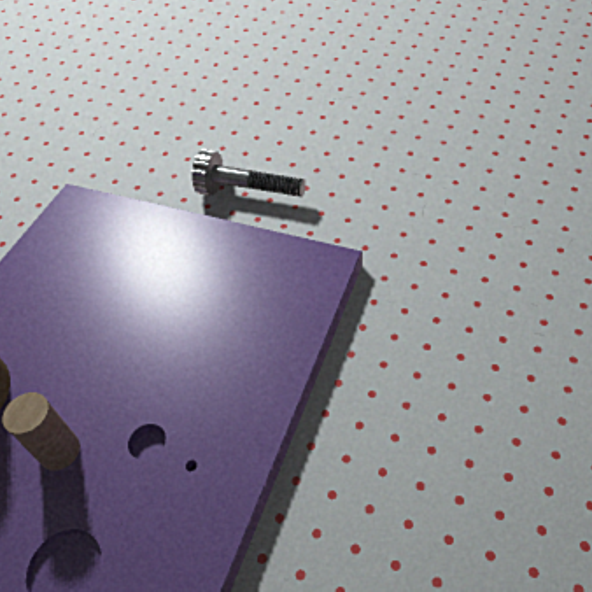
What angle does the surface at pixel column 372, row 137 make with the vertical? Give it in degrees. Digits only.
90
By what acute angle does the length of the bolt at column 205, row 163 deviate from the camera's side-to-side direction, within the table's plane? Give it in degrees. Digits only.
18
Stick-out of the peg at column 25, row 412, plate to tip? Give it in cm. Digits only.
3.2
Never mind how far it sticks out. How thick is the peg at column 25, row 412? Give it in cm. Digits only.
1.5
